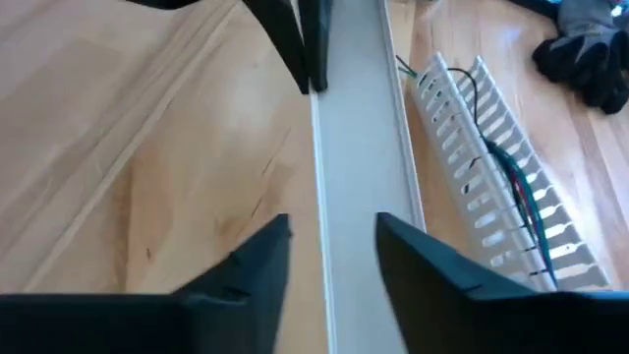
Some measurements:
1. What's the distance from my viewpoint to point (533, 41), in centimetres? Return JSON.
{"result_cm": 43.2}
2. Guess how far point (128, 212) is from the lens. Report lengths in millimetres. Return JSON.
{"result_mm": 188}
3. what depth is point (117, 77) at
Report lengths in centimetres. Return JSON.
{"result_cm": 23.8}
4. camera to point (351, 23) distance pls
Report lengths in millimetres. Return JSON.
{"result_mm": 178}
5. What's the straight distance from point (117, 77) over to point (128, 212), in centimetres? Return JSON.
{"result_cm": 11.5}
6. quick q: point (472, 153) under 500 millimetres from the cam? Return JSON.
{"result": true}
